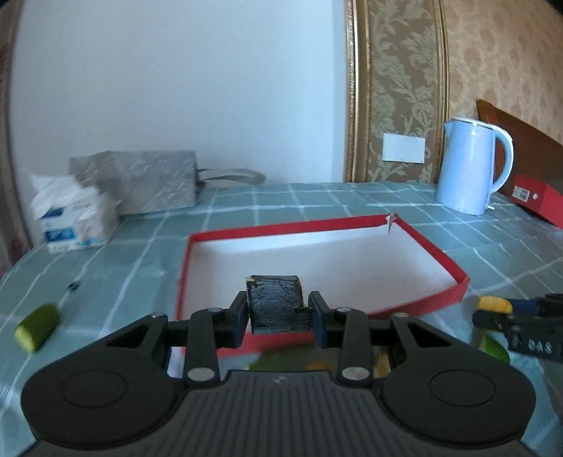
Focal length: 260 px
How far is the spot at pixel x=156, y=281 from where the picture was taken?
roughly 11.8 inches

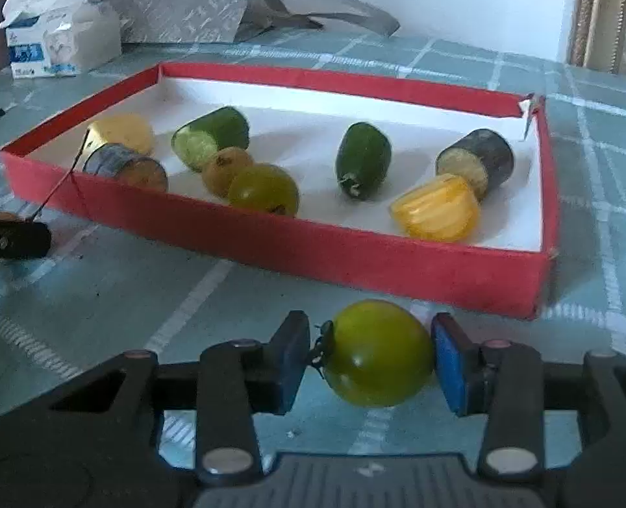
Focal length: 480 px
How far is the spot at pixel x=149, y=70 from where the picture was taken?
roughly 14.9 inches

